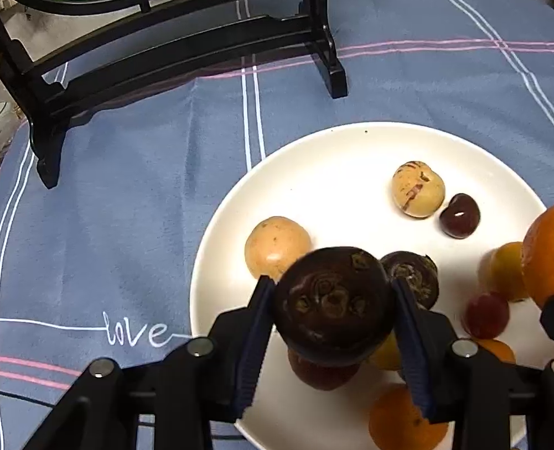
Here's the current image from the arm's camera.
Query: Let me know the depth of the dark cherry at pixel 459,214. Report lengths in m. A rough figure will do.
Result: The depth is 0.21 meters.
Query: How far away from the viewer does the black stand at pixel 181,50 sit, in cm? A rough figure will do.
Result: That's 32 centimeters.
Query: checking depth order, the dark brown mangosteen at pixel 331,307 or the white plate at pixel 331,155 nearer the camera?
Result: The nearer one is the dark brown mangosteen.
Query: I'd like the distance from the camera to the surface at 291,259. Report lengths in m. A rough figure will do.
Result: Approximately 0.21 meters.
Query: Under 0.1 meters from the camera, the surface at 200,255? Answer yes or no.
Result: No.
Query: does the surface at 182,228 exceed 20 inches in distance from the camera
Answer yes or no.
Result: No.
